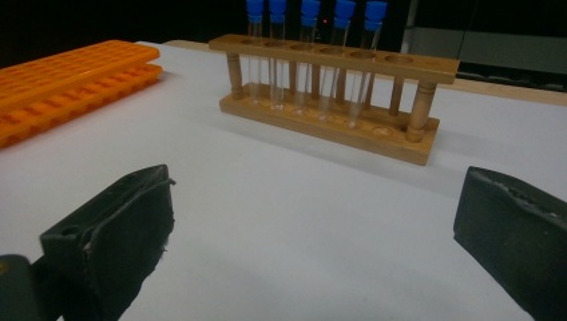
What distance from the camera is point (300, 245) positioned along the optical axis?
201mm

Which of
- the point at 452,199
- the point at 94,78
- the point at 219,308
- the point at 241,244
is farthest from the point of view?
the point at 94,78

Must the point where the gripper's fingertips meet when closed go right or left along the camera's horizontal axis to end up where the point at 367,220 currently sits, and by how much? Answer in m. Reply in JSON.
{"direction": "right", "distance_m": 0.054}

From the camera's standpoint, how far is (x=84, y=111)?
0.378 metres

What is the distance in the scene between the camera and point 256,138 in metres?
0.313

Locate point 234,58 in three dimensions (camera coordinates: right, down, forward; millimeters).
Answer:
(-53, -112, 321)

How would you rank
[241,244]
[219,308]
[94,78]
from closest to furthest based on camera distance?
1. [219,308]
2. [241,244]
3. [94,78]

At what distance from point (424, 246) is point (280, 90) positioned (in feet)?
0.693

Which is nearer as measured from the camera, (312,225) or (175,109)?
(312,225)

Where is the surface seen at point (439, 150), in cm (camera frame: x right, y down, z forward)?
(15.1, -0.9, 28.0)

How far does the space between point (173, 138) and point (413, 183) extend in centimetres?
24.8

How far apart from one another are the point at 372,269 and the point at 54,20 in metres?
1.337

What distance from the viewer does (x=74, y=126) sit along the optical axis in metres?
0.354

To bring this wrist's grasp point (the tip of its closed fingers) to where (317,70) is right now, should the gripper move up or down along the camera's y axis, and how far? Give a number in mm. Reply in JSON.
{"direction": "up", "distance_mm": 102}

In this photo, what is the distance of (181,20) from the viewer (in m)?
1.582

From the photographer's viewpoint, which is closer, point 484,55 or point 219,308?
point 219,308

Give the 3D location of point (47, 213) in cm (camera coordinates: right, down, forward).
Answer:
(-19.4, 4.4, 23.8)

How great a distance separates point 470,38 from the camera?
1434 millimetres

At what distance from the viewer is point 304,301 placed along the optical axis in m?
0.170

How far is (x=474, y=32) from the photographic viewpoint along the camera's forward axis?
1.412 m

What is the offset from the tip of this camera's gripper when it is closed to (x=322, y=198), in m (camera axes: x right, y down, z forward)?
(0.024, 0.025, 0.124)

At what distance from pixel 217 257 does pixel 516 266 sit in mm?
167

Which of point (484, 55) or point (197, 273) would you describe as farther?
point (484, 55)

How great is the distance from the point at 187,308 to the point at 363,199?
0.146m

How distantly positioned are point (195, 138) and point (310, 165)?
5.26 inches

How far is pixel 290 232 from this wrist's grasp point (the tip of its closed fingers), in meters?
0.109

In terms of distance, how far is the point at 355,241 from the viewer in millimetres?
201
